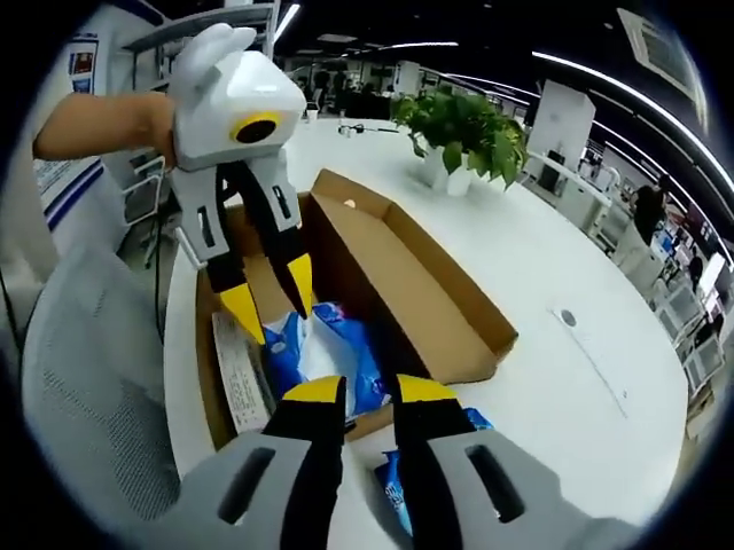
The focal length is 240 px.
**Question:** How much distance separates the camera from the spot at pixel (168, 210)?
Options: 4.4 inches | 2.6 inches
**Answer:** 4.4 inches

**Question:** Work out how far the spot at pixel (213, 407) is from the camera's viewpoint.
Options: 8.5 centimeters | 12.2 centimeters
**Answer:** 12.2 centimeters

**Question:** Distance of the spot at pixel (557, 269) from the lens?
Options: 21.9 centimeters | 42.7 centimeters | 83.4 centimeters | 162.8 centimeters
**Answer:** 42.7 centimeters

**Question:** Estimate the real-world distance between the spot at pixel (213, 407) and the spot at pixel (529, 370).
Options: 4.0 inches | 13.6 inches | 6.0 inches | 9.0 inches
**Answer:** 13.6 inches

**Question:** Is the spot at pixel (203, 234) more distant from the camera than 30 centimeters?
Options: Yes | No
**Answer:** No

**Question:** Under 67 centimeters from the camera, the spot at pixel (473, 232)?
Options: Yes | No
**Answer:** Yes

